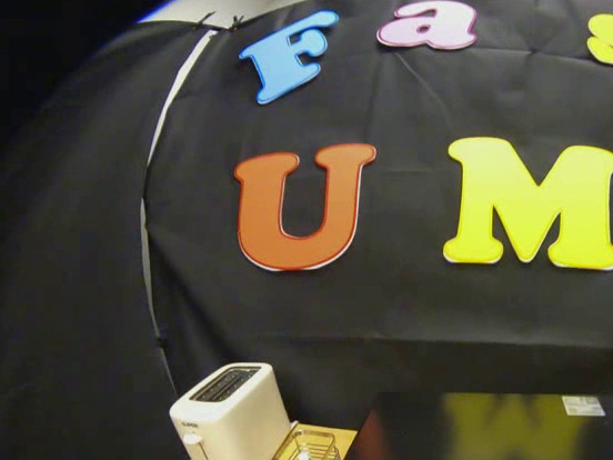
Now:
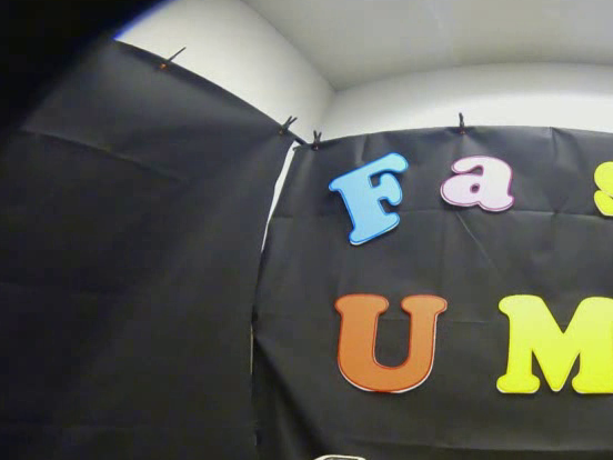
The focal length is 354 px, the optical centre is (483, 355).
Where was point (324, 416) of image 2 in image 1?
[226, 310]
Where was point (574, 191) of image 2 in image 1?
[560, 35]
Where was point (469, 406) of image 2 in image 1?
[407, 281]
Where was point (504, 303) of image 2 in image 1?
[456, 147]
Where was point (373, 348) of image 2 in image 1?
[280, 216]
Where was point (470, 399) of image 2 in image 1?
[408, 272]
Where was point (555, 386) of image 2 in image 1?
[525, 255]
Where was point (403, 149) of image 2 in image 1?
[335, 6]
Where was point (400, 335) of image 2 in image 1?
[314, 195]
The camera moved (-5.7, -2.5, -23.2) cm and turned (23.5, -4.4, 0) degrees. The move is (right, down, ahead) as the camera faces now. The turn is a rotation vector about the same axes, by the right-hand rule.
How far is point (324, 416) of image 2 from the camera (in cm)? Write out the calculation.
Same point in image 1: (226, 310)
Lens distortion: too large to triangulate
Depth ≈ 85.6 cm
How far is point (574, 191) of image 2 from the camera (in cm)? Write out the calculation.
Same point in image 1: (560, 35)
Lens distortion: too large to triangulate
Depth ≈ 94.7 cm
